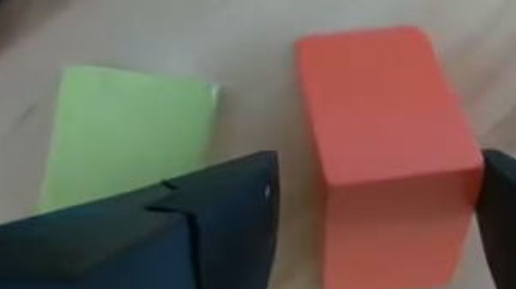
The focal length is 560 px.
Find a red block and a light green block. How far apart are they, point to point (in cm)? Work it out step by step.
Red block: at (396, 144), depth ~ 10.4 cm
Light green block: at (134, 117), depth ~ 10.2 cm
Difference across the image ~ 4.9 cm
Depth difference = 10.4 - 10.2 = 0.2 cm
Straight-line distance = sqrt(difference across the image**2 + depth difference**2) = sqrt(4.9**2 + 0.2**2) = 4.9 cm
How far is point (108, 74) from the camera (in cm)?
10.3
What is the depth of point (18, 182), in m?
0.113
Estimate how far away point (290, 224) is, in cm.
11.9
